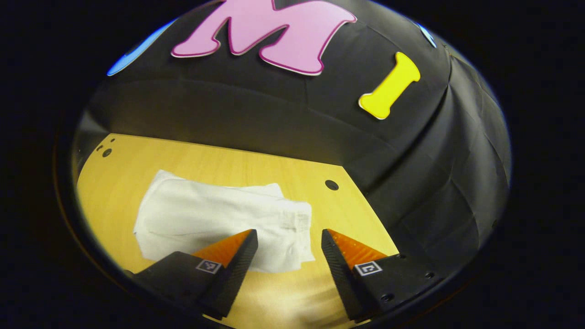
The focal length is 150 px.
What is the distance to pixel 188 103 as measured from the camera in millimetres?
251

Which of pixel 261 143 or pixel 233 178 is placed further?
pixel 261 143

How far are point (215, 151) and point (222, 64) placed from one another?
0.292m

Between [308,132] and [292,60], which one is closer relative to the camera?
[292,60]

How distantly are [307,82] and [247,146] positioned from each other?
0.266 metres

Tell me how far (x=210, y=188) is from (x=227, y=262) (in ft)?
0.807

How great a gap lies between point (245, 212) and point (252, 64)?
0.346 metres

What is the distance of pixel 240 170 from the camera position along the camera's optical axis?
0.381 metres

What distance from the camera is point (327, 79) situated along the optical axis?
0.895 ft

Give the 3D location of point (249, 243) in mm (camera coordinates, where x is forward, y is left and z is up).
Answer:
(112, 39, -78)

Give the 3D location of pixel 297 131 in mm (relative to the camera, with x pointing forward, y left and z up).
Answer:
(395, -16, 114)

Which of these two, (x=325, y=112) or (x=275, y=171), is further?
(x=275, y=171)

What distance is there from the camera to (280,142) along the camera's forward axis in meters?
0.424

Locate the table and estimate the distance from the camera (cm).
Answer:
[256, 162], 42.8 cm

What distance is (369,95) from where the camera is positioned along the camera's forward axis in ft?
1.041

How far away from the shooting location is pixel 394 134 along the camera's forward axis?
45.0 centimetres

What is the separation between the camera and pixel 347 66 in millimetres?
245

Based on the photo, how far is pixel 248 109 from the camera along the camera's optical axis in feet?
1.021
